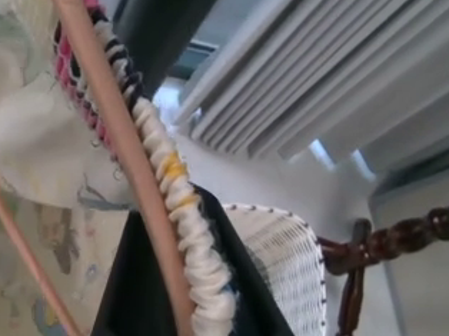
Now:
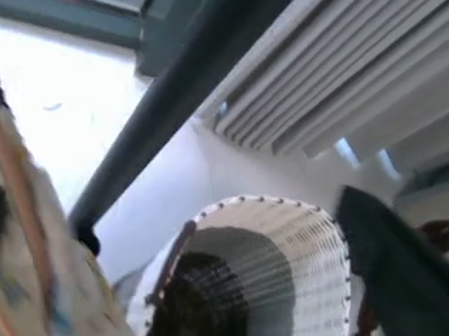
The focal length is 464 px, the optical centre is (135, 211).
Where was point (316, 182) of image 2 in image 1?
[292, 185]
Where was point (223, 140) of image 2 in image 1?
[199, 146]
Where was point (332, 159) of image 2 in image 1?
[307, 161]
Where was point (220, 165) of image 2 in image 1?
[197, 171]
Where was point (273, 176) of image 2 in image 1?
[249, 181]
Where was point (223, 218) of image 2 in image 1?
hidden
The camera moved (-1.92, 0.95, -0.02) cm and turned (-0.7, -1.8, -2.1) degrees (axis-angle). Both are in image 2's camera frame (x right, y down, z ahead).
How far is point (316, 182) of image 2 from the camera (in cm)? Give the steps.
Same point in image 1: (292, 185)
Lens distortion: small
Corrected for the turn = (292, 185) rotated by (0.7, 1.8, 2.1) degrees = (310, 185)
Shift in x = 310 - 316 = -6 px, too small to triangulate
Estimated depth: about 154.0 cm
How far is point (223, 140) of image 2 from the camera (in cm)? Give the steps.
Same point in image 1: (199, 146)
Lens distortion: small
Corrected for the turn = (199, 146) rotated by (0.7, 1.8, 2.1) degrees = (217, 143)
Shift in x = 217 - 223 = -6 px, too small to triangulate
Estimated depth: about 148.1 cm
